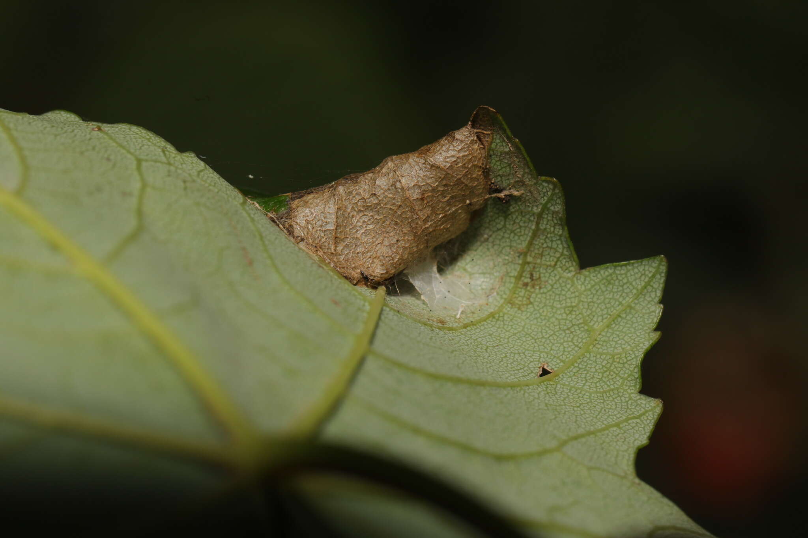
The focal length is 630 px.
the spot at pixel (48, 215) depth from viewpoint	4.0 centimetres
the brown rolled leaf cone depth from viewpoint	5.6 centimetres
the spot at pixel (196, 298) depth from viewpoint	4.0 centimetres
the spot at pixel (464, 220) depth from viewpoint	6.0 centimetres
the spot at pixel (141, 99) depth from viewpoint	7.1 centimetres
the brown rolled leaf cone @ (395, 205) to the spot at pixel (141, 99) straight line	3.5 centimetres
